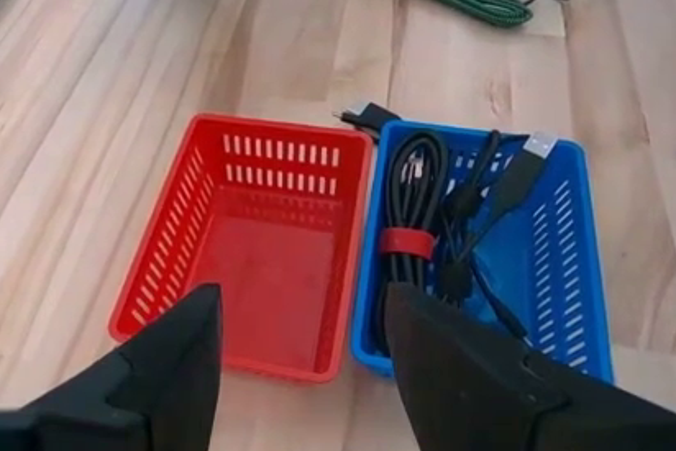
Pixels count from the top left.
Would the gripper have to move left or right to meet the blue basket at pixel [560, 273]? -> right
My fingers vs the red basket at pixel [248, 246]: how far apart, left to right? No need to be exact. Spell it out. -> left by two centimetres
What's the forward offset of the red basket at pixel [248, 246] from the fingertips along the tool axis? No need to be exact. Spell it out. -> twenty-two centimetres
